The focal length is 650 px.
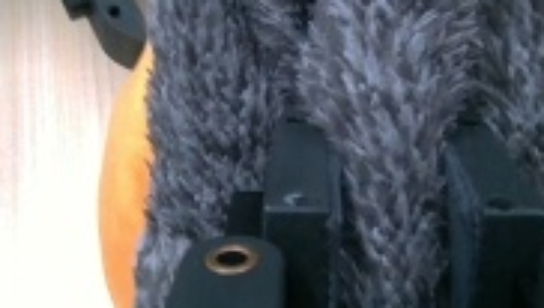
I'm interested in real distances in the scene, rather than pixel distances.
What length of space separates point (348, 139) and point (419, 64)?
14 millimetres

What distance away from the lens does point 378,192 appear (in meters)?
0.083

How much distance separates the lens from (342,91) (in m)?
0.086

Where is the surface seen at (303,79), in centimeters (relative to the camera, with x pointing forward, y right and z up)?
(9.0, 0.4, 1.1)

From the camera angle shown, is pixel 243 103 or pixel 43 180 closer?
pixel 243 103

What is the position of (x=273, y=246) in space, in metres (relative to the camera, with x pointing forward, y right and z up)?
(0.072, 0.000, -0.010)

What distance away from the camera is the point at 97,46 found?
0.292 m

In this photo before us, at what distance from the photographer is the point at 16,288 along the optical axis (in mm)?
227

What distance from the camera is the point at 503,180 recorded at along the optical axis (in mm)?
77

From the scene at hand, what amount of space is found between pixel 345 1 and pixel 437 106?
0.018m

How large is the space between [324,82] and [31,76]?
0.227 metres

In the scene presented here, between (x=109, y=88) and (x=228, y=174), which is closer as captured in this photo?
(x=228, y=174)

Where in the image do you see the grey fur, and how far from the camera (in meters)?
[425,4], 0.082 meters

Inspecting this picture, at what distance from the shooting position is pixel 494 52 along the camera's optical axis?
3.59 inches

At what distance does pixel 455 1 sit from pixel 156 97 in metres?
0.045

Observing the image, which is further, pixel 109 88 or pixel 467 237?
pixel 109 88

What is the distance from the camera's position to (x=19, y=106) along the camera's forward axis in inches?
10.80

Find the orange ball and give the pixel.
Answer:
(124, 198)

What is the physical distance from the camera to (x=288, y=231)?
0.243 feet
